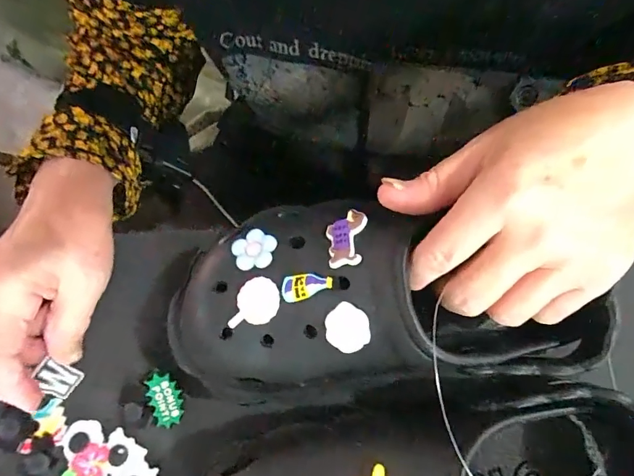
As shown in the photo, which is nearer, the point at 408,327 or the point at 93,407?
the point at 408,327

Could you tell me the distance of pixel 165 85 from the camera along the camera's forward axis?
36.2cm

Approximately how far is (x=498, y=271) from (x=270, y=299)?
111 millimetres

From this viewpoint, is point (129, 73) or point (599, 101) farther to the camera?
point (129, 73)

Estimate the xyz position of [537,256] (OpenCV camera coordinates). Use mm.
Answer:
(91, 8, 166)

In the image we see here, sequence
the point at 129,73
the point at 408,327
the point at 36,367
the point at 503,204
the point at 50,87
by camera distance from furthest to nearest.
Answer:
the point at 50,87
the point at 129,73
the point at 36,367
the point at 408,327
the point at 503,204

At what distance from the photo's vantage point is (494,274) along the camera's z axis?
17.3 centimetres

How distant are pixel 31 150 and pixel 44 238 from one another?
0.073 metres

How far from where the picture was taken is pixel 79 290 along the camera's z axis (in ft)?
0.861

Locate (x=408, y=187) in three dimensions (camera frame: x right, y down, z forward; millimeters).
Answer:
(44, -24, 193)

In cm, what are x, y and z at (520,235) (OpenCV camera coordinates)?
(8.2, -0.1, 16.3)

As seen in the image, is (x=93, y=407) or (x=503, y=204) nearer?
(x=503, y=204)

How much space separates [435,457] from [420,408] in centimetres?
2.0

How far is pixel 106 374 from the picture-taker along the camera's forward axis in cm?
28.7

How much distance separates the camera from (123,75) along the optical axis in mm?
339

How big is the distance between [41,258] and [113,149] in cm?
9.6

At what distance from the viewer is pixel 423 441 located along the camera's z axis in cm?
17.6

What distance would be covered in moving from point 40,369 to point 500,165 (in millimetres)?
285

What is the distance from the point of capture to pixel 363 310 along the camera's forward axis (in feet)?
0.635

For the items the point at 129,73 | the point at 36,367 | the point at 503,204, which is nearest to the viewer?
the point at 503,204

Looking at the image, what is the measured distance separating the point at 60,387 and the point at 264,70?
244 millimetres

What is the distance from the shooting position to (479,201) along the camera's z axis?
16.7 cm

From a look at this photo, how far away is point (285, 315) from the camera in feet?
0.699
